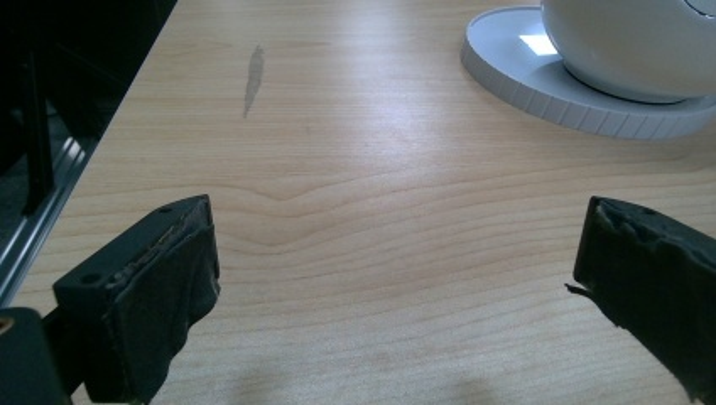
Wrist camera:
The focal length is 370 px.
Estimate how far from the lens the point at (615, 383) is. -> 11.4 cm
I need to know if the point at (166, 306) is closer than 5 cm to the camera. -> No
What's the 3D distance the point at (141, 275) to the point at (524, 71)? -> 24.4 cm
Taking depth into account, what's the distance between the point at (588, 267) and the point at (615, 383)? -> 5.7 cm
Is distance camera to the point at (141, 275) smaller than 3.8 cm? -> No
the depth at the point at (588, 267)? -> 8.6 cm
